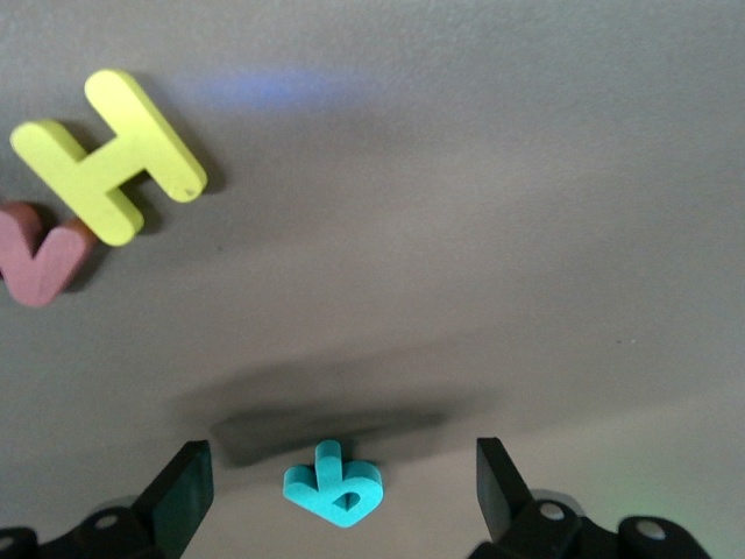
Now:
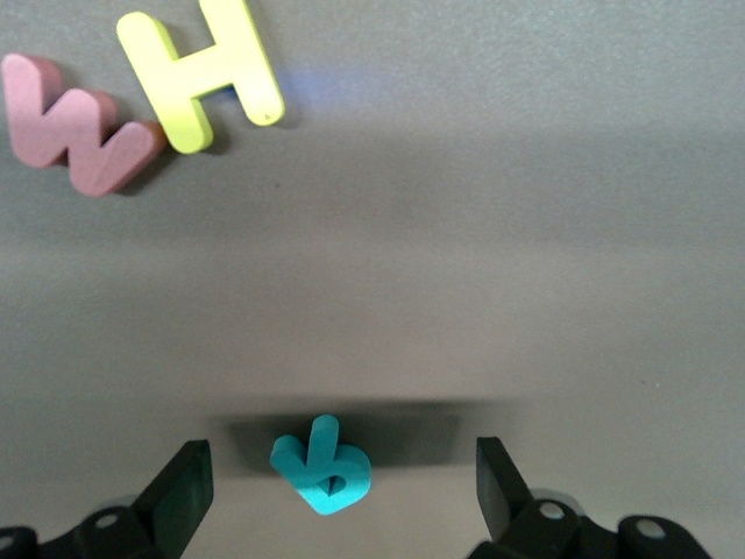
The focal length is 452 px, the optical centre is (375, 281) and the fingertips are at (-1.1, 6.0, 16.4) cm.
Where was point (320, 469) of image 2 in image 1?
[332, 490]
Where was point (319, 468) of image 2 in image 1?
[331, 489]
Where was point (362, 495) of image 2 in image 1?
[378, 503]
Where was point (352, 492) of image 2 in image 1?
[367, 502]
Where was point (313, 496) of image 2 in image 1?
[332, 514]
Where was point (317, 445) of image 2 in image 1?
[323, 470]
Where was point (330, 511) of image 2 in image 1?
[351, 523]
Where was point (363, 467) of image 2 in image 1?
[373, 479]
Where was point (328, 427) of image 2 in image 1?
[331, 452]
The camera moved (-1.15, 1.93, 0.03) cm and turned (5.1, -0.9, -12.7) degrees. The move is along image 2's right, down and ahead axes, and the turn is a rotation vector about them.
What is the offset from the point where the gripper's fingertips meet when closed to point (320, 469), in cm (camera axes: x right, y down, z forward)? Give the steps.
In image 1: (332, 490)
Lens distortion: small
Corrected for the turn = (332, 490) rotated by (-5.1, 0.9, 12.7) degrees = (286, 525)
Disparity in y = 525 - 469 = 56 px
Pixels from centre = 525 - 281 = 244 px
Depth = (focal length × move down - pixels from centre × move ahead) / disparity = (452 × 1.93 - 244 × 0.03) / 56 = (872.36 - 7.32) / 56 = 865.04 / 56 = 15.4 cm
Right of the camera = (x - centre x) × depth / focal length = (320 - 375) × 15.4 / 452 = -1.9 cm
Down from the camera = (y - centre y) × depth / focal length = (469 - 281) × 15.4 / 452 = 6.4 cm
Offset = (right, down, depth) - fingertips = (-1.9, 6.4, 15.4) - (-1.1, 6.0, 16.4) = (-0.8, 0.4, -1.0) cm
Is that point where the fingertips would close? yes
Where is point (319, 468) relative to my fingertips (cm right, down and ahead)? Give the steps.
In image 1: (331, 489)
Lens distortion: small
Corrected for the turn = (331, 489) rotated by (-5.1, 0.9, 12.7) degrees = (285, 524)
Disparity in y = 524 - 468 = 56 px
Pixels from centre = 524 - 281 = 243 px
Depth = (focal length × move down - pixels from centre × move ahead) / disparity = (452 × 1.93 - 243 × 0.03) / 56 = (872.36 - 7.29) / 56 = 865.07 / 56 = 15.4 cm
Right of the camera = (x - centre x) × depth / focal length = (319 - 375) × 15.4 / 452 = -1.9 cm
Down from the camera = (y - centre y) × depth / focal length = (468 - 281) × 15.4 / 452 = 6.4 cm
Offset = (right, down, depth) - fingertips = (-1.9, 6.4, 15.4) - (-1.1, 6.0, 16.4) = (-0.8, 0.4, -1.0) cm
Is that point where the fingertips would close? yes
